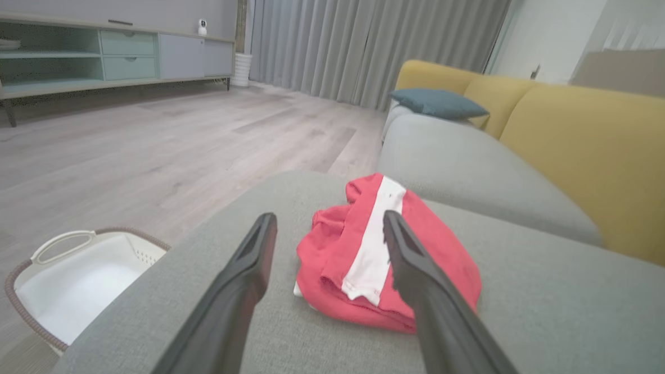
The spot at [574, 279] and the spot at [587, 22]: which one is nearer to the camera? Answer in a sentence.
=> Between the spot at [574, 279] and the spot at [587, 22], the one more in the foreground is the spot at [574, 279].
Does the spot at [560, 131] or the spot at [534, 272] sit farther from the camera? Answer in a sentence.
=> Out of the spot at [560, 131] and the spot at [534, 272], the one further from the camera is the spot at [560, 131].
Depth reading at the spot at [137, 96]? Answer in a sentence.
=> In camera coordinates, the spot at [137, 96] has a depth of 2115 millimetres.
checking depth order, the spot at [186, 190] or the spot at [559, 240] nearer the camera? Answer in a sentence.
=> Between the spot at [186, 190] and the spot at [559, 240], the one more in the foreground is the spot at [559, 240].
Report the point-to-point distance between the spot at [186, 190] and the spot at [137, 96]. Answer in a sentence.
=> A straight line from the spot at [186, 190] to the spot at [137, 96] would be 1585 millimetres long.
Tell me the distance between the spot at [587, 22] and the spot at [574, 279]. Answer in a sentence.
=> A straight line from the spot at [587, 22] to the spot at [574, 279] would be 1955 millimetres long.
